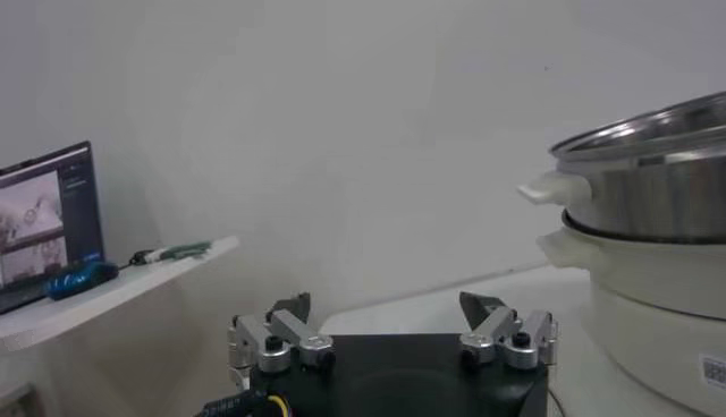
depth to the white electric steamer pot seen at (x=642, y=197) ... 260 mm
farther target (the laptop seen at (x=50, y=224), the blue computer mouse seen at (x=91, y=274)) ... The laptop
